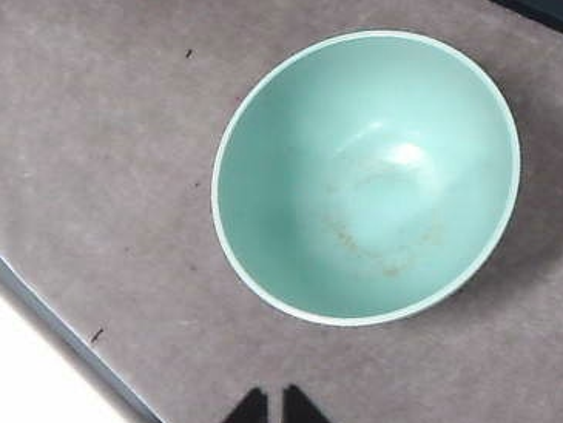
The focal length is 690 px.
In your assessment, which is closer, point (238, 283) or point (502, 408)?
point (502, 408)

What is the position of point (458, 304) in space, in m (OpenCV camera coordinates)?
(0.075, 0.040, 0.295)

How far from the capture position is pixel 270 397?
30.8cm

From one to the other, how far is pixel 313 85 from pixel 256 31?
87mm

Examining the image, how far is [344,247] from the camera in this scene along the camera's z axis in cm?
31.4

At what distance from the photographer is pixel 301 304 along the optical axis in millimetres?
277

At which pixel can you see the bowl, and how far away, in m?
(367, 176), 0.320 m

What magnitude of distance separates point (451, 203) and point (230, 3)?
6.76 inches

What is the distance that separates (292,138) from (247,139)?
0.072 feet

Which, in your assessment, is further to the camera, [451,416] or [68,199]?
[68,199]

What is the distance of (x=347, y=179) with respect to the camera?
1.057 ft

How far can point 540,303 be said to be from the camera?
0.283 m

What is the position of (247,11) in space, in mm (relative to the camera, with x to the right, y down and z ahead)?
(-18, -107, 378)

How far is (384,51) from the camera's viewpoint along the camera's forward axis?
284 mm

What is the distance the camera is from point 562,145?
301 millimetres

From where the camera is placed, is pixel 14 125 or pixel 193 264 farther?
pixel 14 125

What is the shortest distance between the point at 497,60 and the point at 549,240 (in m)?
0.088

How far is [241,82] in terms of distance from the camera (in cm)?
36.5
